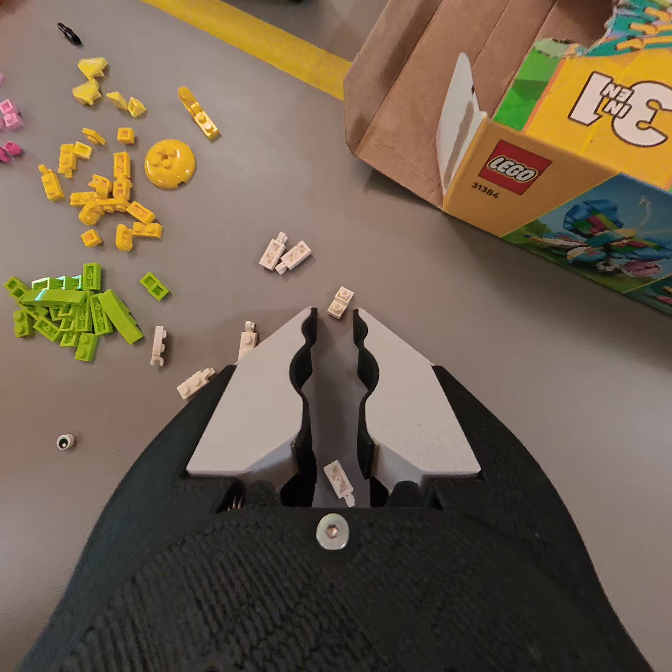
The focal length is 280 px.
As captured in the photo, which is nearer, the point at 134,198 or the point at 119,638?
the point at 119,638

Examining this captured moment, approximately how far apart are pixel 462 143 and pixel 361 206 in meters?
0.058

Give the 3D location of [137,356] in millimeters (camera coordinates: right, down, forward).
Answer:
(-114, 12, 162)

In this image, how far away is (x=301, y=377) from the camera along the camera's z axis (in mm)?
108

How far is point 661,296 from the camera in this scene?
13.2cm

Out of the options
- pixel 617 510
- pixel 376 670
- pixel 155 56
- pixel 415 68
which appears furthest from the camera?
pixel 155 56

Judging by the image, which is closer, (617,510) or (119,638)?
(119,638)

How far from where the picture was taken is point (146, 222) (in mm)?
166

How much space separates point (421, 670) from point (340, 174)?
19.0cm

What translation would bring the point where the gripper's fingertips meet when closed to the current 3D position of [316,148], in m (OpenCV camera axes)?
(-0.011, -0.099, 0.016)

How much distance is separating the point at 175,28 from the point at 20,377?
0.798 feet

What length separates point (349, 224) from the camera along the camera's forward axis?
6.38 inches

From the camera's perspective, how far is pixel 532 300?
0.489ft

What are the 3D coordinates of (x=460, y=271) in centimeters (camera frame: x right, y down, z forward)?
(6.8, -3.5, 15.4)

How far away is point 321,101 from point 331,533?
217mm

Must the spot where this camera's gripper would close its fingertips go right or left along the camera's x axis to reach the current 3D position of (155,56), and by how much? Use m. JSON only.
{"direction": "left", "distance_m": 0.119}

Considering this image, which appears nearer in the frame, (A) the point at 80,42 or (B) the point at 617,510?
(B) the point at 617,510

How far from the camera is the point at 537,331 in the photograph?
0.147 meters

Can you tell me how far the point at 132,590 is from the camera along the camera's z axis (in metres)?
0.043

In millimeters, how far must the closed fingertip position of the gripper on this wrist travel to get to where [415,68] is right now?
143

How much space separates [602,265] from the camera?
133 millimetres

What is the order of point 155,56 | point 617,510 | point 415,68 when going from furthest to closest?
point 155,56 → point 415,68 → point 617,510

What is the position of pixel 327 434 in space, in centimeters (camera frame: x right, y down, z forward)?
(-0.5, 5.2, 14.9)

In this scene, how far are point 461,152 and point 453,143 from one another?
0.039 ft

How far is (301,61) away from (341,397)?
0.209 metres

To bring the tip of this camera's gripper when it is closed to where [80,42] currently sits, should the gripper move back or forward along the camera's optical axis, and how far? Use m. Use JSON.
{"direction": "forward", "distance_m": 0.038}

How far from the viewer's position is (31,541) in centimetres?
15.3
